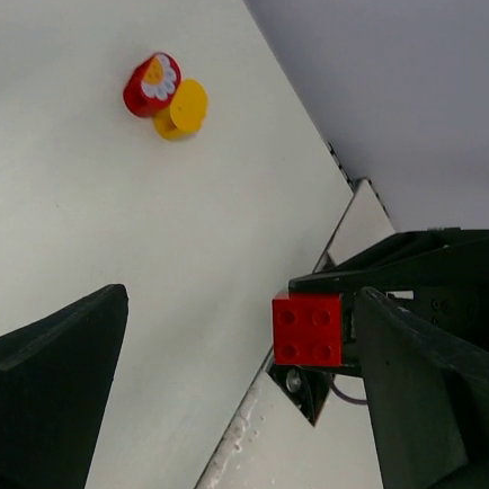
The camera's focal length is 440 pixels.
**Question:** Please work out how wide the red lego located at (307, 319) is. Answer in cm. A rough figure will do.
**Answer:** 3

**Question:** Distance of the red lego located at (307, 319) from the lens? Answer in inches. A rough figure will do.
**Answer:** 8

